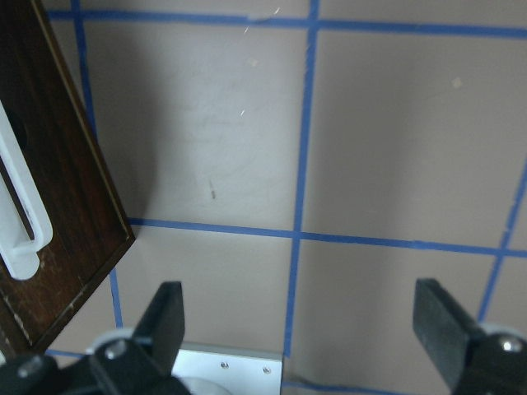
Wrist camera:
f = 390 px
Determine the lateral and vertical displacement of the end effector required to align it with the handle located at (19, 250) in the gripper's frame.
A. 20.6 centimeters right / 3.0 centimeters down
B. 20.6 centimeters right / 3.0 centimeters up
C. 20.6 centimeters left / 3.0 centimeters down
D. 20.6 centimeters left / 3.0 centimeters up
C
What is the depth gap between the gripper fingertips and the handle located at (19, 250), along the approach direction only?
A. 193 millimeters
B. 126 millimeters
B
